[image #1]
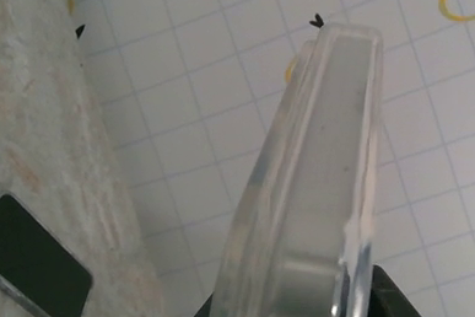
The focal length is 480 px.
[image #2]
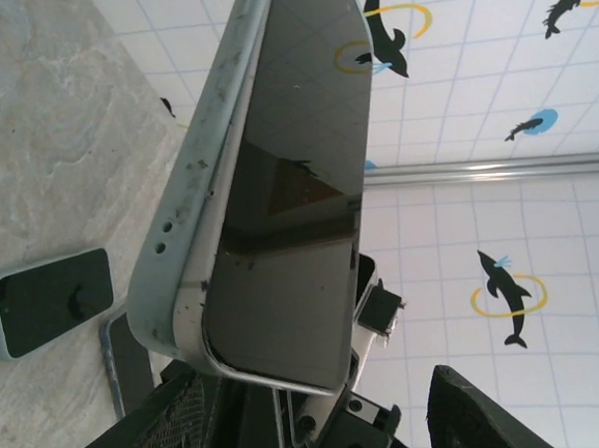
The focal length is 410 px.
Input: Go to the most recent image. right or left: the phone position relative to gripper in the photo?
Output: left
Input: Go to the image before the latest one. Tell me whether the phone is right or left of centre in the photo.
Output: left
